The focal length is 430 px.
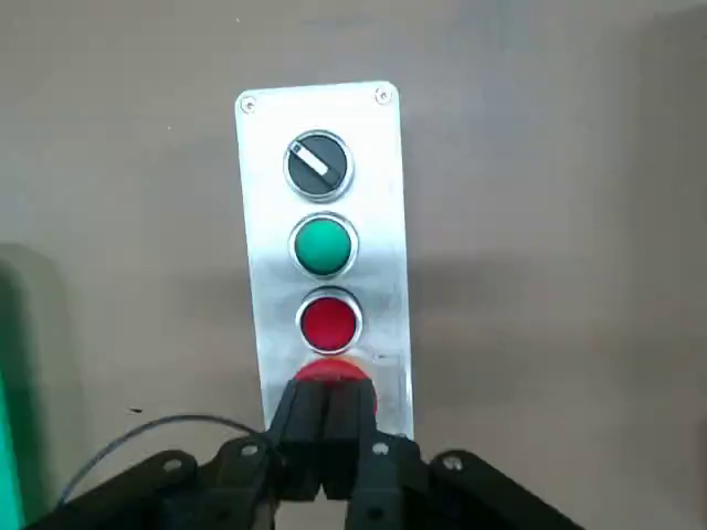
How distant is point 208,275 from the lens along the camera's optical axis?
26.2 centimetres

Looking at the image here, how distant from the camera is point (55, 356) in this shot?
0.894ft

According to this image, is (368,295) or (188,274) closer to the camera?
(368,295)

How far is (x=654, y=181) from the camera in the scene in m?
0.248

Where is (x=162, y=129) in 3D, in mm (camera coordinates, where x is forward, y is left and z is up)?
(251, 115, 83)

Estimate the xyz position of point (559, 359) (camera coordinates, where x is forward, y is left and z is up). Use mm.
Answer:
(264, -126, -56)

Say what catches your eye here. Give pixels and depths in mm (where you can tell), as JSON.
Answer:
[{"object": "black selector", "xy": [317, 166], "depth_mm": 173}, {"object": "green button", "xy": [324, 243], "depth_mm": 180}, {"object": "e-stop", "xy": [330, 372]}, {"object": "small red button", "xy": [328, 321], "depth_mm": 183}]

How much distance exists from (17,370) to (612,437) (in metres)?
0.386

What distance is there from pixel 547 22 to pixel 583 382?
214mm

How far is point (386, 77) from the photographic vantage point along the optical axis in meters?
0.243

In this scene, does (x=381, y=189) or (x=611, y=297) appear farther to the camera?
(x=611, y=297)

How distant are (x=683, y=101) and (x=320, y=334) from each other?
0.797ft

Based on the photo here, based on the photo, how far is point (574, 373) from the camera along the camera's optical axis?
265 millimetres

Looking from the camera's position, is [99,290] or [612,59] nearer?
[612,59]

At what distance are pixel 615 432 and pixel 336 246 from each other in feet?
0.740

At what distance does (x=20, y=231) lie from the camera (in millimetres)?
262

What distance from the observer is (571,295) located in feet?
0.847

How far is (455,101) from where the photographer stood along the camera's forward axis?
244mm
